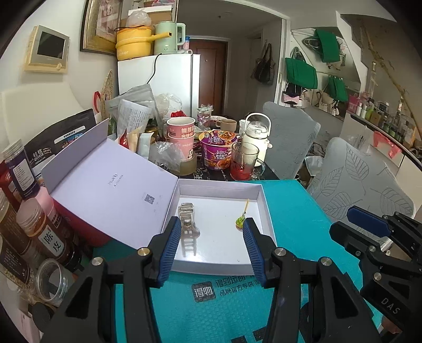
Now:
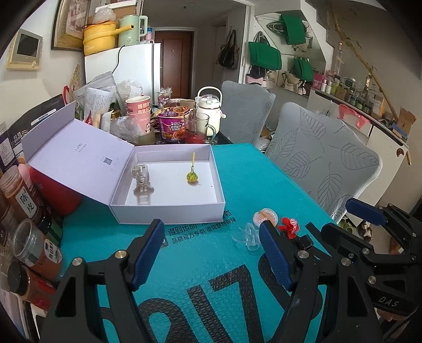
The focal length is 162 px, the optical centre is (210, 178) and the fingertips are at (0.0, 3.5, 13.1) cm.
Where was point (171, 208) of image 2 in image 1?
[219, 257]
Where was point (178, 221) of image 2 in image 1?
[227, 273]
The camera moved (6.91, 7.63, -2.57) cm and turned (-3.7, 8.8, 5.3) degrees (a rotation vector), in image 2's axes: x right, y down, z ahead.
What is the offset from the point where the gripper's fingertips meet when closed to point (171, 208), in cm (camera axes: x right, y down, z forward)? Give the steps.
In image 1: (219, 257)
Lens distortion: too large to triangulate
Depth ≈ 28.1 cm
Right of the camera ≈ -7.0 cm
Down from the camera ≈ 5.3 cm
From the fingertips = (right, down, depth) − fingertips = (-7.0, 5.3, 28.1) − (0.0, 3.5, 13.1) = (-7.0, 1.8, 15.0) cm
Between the fingers? no
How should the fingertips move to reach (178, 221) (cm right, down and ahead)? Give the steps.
In image 1: (227, 273)
Lens distortion: too large to triangulate
Depth ≈ 30.8 cm
Right of the camera ≈ -6.3 cm
Down from the camera ≈ 8.5 cm
From the fingertips = (right, down, depth) − fingertips = (-6.3, 8.5, 30.8) − (0.0, 3.5, 13.1) = (-6.3, 5.0, 17.7) cm
Between the fingers? no
